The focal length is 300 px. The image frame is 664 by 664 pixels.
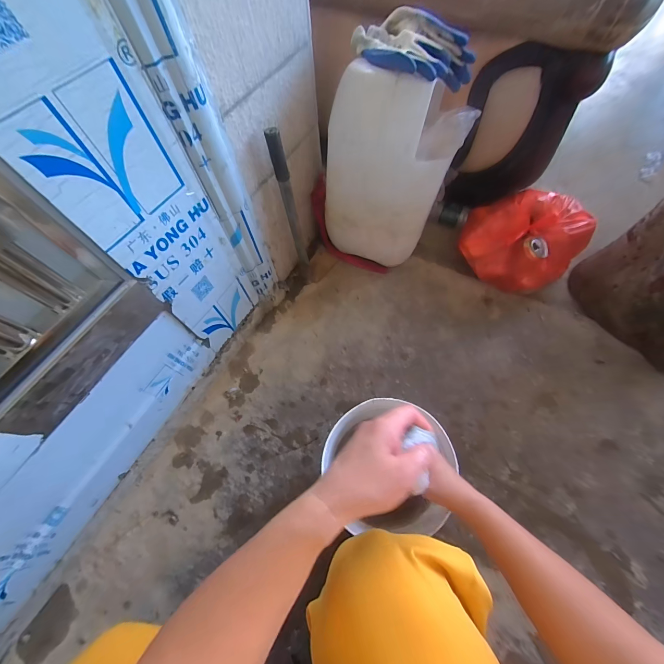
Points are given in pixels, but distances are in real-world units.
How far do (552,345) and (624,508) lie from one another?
1.218 feet

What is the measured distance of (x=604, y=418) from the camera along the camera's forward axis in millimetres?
648

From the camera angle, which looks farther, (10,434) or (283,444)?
(283,444)

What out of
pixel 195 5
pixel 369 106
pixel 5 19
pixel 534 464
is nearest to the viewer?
pixel 5 19

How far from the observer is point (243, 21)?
17.04 inches

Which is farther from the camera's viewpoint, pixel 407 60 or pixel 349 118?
pixel 349 118

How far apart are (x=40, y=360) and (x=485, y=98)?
1.014m

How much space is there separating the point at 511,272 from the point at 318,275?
513mm

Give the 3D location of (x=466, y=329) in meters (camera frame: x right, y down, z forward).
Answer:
(0.350, -0.006, 0.771)

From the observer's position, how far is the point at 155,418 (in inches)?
24.16

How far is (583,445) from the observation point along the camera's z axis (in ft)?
2.089

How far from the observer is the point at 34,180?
11.95 inches

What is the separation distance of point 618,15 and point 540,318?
582 millimetres

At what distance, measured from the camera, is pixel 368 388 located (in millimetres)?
722

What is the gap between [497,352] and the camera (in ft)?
2.455

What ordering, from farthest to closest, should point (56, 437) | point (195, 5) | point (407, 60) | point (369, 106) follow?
point (369, 106)
point (407, 60)
point (56, 437)
point (195, 5)

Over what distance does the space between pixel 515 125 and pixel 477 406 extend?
27.48 inches

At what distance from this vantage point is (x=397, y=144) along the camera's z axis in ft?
1.865

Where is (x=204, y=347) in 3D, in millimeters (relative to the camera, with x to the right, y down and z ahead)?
(-283, 35, 659)

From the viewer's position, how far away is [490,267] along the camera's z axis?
0.790 metres

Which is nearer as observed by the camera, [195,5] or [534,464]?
[195,5]

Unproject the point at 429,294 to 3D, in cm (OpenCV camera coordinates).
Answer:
(27.5, -10.5, 83.6)

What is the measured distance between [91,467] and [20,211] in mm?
445
